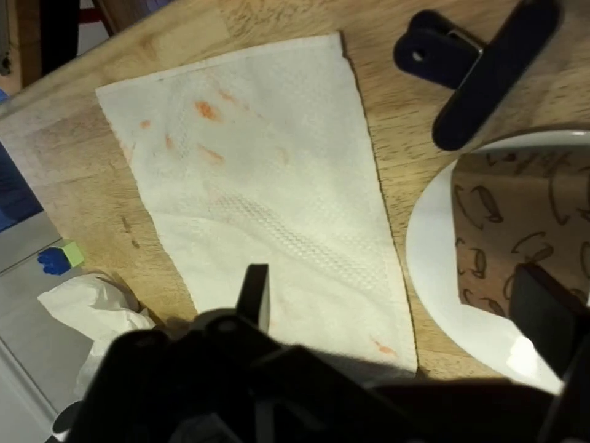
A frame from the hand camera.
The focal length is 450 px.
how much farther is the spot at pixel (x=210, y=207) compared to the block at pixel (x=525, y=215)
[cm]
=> 21.2
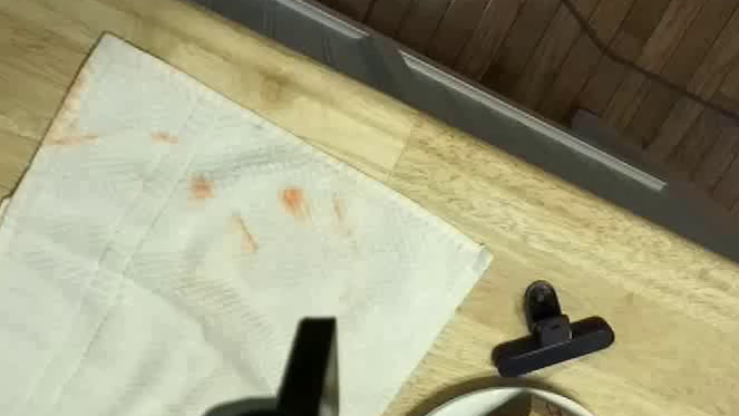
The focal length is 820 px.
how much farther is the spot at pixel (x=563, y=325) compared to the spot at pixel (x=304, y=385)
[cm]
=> 41.0
